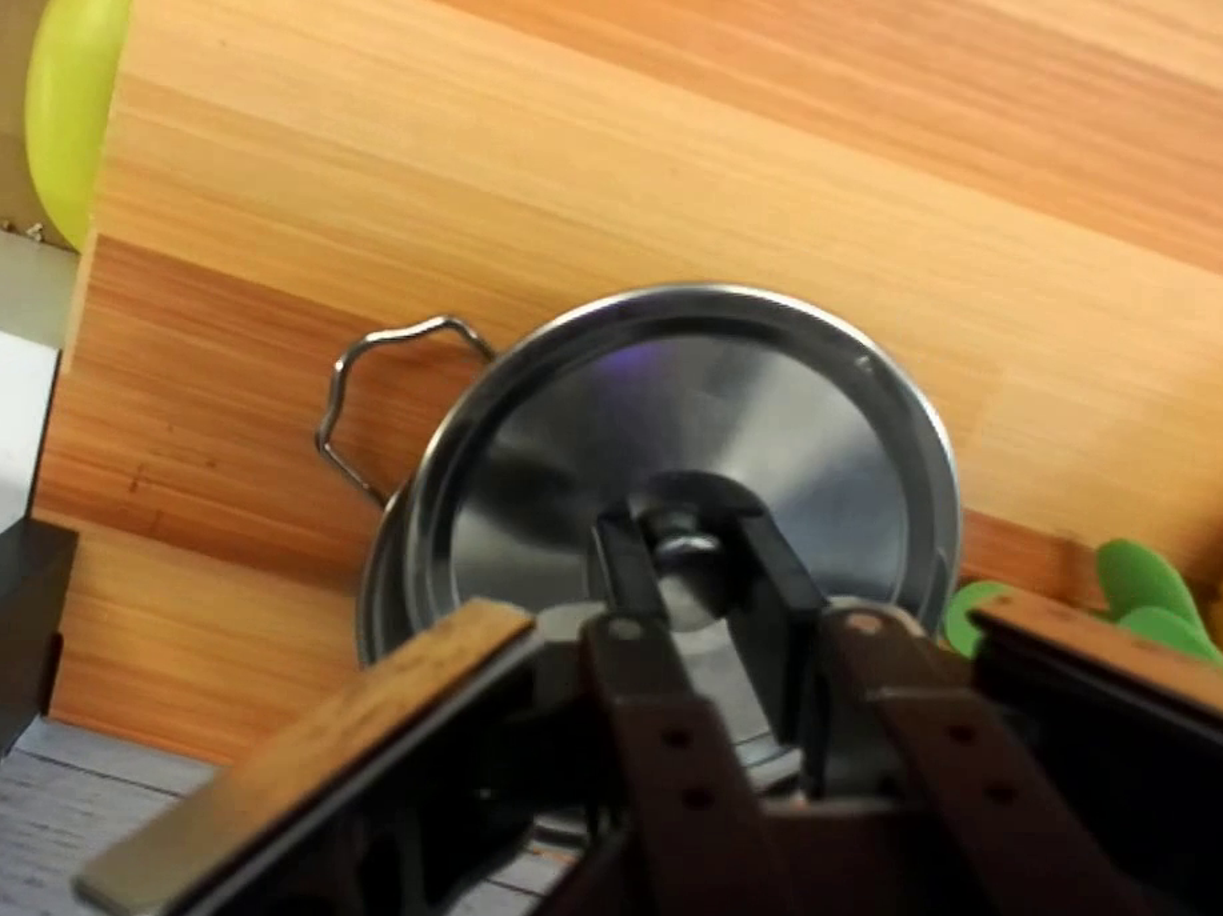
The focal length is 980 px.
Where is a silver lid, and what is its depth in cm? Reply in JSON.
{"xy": [674, 420], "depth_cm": 16.8}
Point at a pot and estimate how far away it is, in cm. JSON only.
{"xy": [384, 592], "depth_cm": 18.3}
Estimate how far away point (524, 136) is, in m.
0.185
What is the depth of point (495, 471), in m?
0.171
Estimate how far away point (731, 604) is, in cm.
16.2
